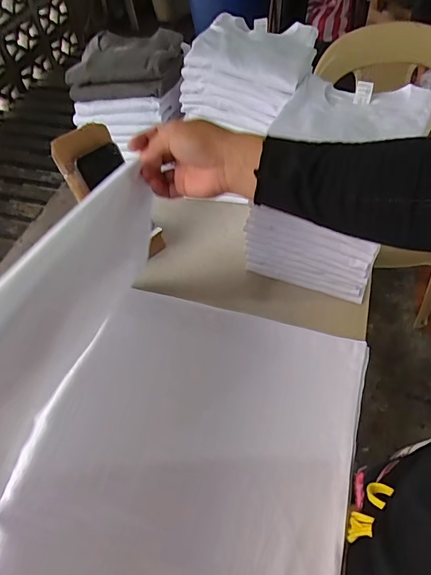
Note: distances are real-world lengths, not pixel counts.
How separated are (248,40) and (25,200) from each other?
1927mm

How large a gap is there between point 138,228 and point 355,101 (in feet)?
1.325

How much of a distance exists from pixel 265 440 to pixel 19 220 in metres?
2.014

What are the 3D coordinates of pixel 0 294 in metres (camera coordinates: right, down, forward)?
(-0.179, 0.006, 0.338)

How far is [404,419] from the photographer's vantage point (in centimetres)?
132.2

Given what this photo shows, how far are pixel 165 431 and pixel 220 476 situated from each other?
101mm

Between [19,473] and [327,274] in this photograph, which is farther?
[327,274]

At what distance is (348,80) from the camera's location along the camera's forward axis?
1.293 meters

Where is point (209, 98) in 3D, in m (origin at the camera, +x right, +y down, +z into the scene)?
(-0.010, -0.322, 0.692)

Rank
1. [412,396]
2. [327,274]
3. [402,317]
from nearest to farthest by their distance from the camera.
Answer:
[327,274] → [412,396] → [402,317]

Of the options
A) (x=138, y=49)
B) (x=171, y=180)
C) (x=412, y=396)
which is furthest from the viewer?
(x=412, y=396)

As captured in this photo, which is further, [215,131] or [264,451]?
[264,451]

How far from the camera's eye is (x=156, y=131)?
0.455 meters

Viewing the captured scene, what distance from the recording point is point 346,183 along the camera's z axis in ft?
1.191

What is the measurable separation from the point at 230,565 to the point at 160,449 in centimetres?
16.2

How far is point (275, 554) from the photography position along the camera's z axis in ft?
1.569

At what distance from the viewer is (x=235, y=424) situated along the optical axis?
58.6 centimetres

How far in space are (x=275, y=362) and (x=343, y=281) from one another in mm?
171

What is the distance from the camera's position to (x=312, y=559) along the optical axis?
1.541 ft

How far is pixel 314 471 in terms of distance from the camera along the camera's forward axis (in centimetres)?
53.1

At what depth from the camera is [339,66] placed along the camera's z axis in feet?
4.065

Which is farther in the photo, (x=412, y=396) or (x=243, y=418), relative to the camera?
(x=412, y=396)

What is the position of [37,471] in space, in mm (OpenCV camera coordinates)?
(-245, 253, 559)
